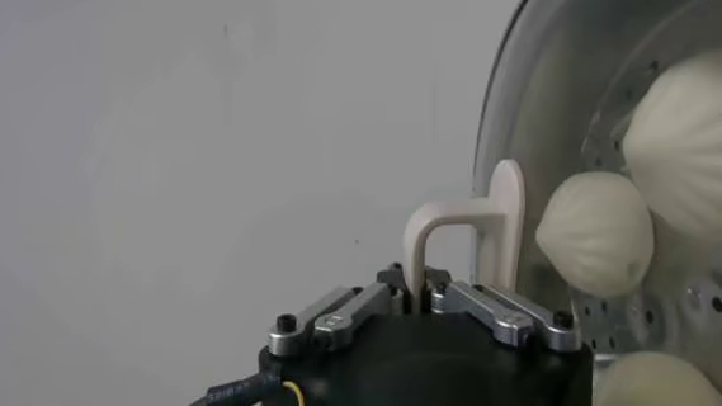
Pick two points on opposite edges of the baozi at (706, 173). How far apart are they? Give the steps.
Actual size ≈ 7.3 cm
Opposite edges: (706, 53), (706, 241)
Size in the image = 241 - 53 = 188 px
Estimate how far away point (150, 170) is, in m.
0.46
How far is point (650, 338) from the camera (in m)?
0.23
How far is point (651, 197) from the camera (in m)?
0.18
